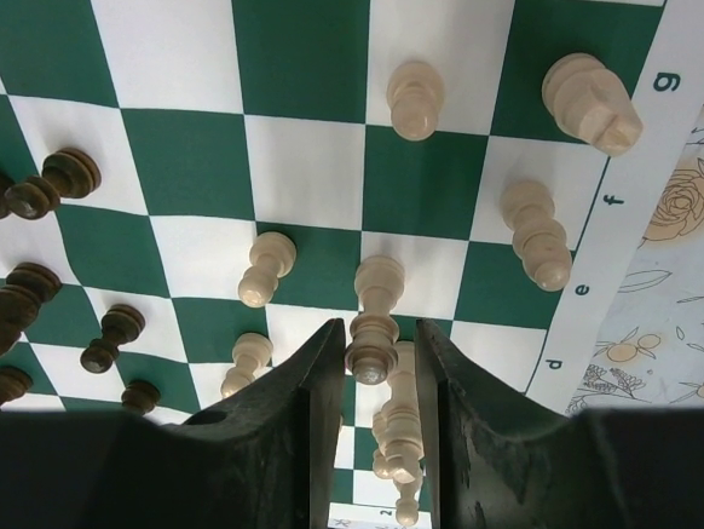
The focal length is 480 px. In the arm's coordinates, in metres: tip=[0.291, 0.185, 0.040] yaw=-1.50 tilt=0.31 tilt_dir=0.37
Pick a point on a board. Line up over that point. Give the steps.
Board: at (223, 97)
Spot straight below the gripper: (376, 333)
Offset right in the image ≈ -0.047 m
Offset up in the image ≈ 0.066 m
Image right, in the arm's axes = (cos(yaw), sin(yaw)) = (cos(-1.50), sin(-1.50)) = (0.071, -0.997)
Image up, in the arm's axes = (-sin(yaw), cos(yaw)) = (0.997, 0.071)
Move = offset right × image right + offset up × image up = -0.047 × (0.071, -0.997) + 0.066 × (0.997, 0.071) = (0.062, 0.052) m
New position = tip + move = (0.291, 0.185) + (0.062, 0.052) = (0.353, 0.237) m
Distance to move = √(0.062² + 0.052²) = 0.081 m
Already lined up (within 0.02 m)? 0.081 ≥ 0.02, so no
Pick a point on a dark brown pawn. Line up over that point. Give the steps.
Dark brown pawn: at (123, 323)
Spot straight below the gripper: (376, 333)
Offset right in the image ≈ -0.106 m
Offset up in the image ≈ -0.023 m (as if seen from straight overhead; perspective puts the point's pixel above the landing spot)
Image right, in the arm's axes = (cos(yaw), sin(yaw)) = (cos(-1.50), sin(-1.50)) = (0.071, -0.997)
Image up, in the arm's axes = (-sin(yaw), cos(yaw)) = (0.997, 0.071)
Move = offset right × image right + offset up × image up = -0.106 × (0.071, -0.997) + (-0.023) × (0.997, 0.071) = (-0.030, 0.104) m
New position = tip + move = (0.291, 0.185) + (-0.030, 0.104) = (0.261, 0.289) m
Distance to move = √((-0.030)² + 0.104²) = 0.108 m
Already lined up (within 0.02 m)? 0.108 ≥ 0.02, so no
